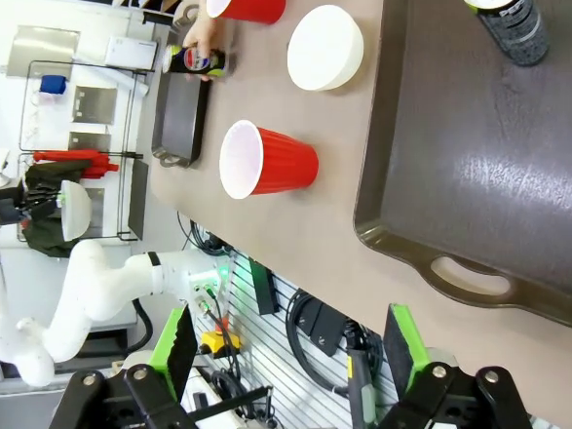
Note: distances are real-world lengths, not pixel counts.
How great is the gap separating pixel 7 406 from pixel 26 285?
1.522 meters

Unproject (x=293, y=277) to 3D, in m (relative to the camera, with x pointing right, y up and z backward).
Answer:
(0.012, -0.093, -0.518)

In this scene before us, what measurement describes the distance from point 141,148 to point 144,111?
411mm

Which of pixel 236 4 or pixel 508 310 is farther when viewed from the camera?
pixel 236 4

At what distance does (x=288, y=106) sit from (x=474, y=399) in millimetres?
486

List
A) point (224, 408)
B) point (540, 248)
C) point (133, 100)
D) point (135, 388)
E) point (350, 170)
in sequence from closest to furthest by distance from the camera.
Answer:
point (135, 388) < point (540, 248) < point (350, 170) < point (224, 408) < point (133, 100)

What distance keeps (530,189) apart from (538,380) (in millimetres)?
180

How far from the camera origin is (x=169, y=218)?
10.349 feet

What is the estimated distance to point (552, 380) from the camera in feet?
0.770

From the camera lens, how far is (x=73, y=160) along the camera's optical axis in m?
3.215

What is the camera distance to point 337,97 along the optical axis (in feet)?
1.455

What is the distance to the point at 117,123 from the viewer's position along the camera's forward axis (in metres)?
3.444

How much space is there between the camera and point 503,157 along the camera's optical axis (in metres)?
0.280

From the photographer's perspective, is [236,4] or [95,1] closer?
[236,4]

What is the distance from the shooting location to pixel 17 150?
2.839 m

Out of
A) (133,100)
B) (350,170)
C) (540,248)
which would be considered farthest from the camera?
(133,100)

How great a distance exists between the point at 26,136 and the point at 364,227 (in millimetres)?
3778

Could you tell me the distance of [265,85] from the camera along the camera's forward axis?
0.564 metres

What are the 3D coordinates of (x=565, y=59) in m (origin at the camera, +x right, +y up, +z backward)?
(0.248, 0.137, -0.221)

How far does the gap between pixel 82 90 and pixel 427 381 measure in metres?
3.920

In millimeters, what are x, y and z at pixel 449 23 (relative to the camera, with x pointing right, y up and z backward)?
(173, 201, -309)

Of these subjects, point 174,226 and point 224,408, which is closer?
point 224,408

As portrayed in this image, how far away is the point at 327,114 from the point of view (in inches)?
18.02
